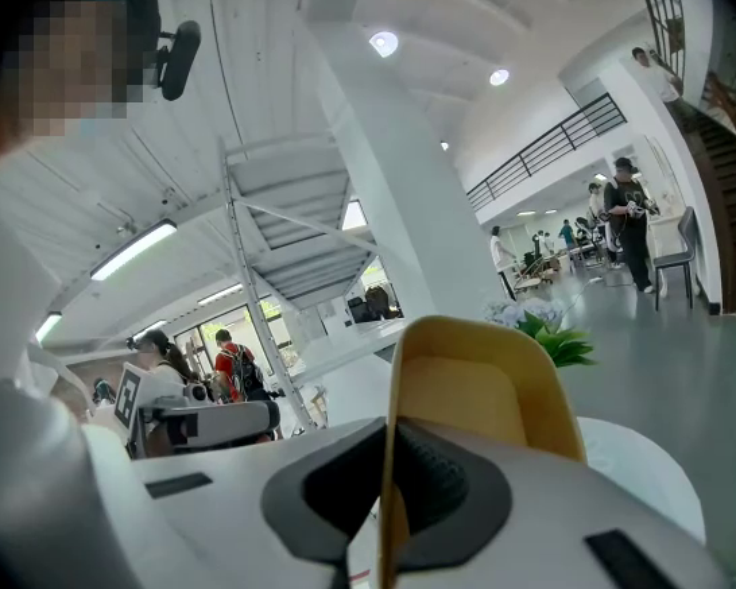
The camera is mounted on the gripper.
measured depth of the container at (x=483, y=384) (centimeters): 12.8
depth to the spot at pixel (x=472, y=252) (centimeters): 51.5
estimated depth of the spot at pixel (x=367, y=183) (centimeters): 59.2
